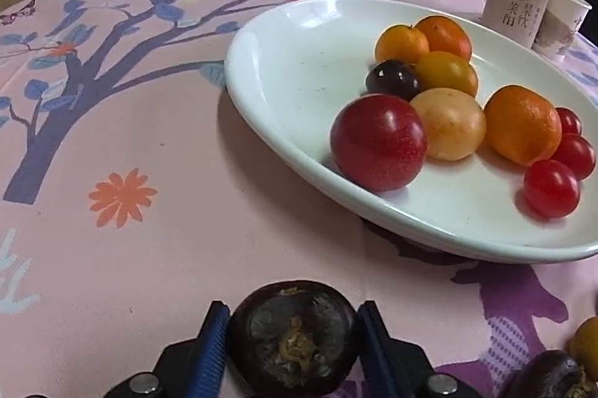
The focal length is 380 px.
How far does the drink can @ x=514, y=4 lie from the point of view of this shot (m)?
It's about 0.291 meters away.
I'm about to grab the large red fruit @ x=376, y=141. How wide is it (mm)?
Approximately 38 millimeters.
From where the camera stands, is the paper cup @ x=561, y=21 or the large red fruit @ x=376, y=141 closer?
The large red fruit is nearer the lens.
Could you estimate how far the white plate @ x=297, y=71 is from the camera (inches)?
About 8.6 inches.
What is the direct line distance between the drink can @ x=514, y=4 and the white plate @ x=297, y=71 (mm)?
Around 265 millimeters, point to point.
